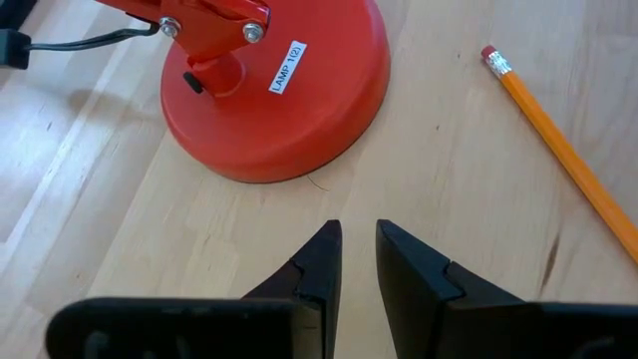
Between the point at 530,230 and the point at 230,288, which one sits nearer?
the point at 530,230

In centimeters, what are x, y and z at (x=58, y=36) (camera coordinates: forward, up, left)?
(30.3, 13.9, 25.0)

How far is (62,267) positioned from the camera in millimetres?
209

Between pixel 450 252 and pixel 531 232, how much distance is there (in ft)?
0.121

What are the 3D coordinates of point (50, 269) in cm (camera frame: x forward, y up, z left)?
(21.1, -5.8, 18.0)

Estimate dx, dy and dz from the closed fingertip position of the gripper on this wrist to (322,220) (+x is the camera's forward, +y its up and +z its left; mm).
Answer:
(64, -1, 10)

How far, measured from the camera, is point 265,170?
0.176 m

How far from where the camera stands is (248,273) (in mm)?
174

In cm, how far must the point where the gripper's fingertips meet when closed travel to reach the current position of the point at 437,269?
4.1

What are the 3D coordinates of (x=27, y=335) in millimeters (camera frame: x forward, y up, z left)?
(198, -94, 182)

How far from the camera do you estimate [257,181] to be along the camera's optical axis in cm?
18.7

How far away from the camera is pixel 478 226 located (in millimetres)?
152

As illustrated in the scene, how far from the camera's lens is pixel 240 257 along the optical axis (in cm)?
17.8

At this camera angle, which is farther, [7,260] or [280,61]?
[7,260]

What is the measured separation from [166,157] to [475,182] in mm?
190

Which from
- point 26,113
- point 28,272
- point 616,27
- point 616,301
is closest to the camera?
point 616,301

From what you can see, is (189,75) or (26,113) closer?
(189,75)

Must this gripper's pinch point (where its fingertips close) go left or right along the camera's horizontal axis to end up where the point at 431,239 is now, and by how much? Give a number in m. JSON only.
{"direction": "right", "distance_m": 0.043}

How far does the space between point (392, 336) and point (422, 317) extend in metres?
0.022

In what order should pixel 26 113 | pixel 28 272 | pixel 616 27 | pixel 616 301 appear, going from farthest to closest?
pixel 26 113
pixel 28 272
pixel 616 27
pixel 616 301

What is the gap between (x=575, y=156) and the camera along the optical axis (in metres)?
0.146

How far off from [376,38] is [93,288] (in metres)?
0.226

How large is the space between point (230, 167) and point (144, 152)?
8.9 centimetres

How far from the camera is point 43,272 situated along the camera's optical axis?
212 millimetres

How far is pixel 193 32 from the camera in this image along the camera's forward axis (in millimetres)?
148

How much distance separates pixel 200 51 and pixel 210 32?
14 mm

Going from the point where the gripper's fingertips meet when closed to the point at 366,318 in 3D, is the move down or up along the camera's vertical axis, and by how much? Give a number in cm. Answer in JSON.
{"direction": "down", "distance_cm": 4.5}
